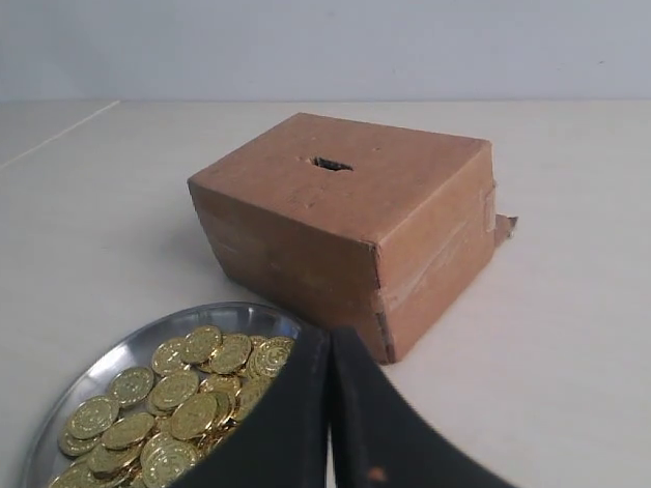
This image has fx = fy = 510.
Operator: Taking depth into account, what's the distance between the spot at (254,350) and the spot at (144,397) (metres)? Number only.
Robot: 0.085
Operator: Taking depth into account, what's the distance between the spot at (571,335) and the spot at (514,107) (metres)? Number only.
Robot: 0.363
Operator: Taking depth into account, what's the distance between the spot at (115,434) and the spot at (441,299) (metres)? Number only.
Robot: 0.236
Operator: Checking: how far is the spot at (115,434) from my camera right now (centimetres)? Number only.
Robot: 34.2
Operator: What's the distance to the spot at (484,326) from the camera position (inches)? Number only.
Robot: 14.3
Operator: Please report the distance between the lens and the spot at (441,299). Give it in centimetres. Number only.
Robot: 36.1
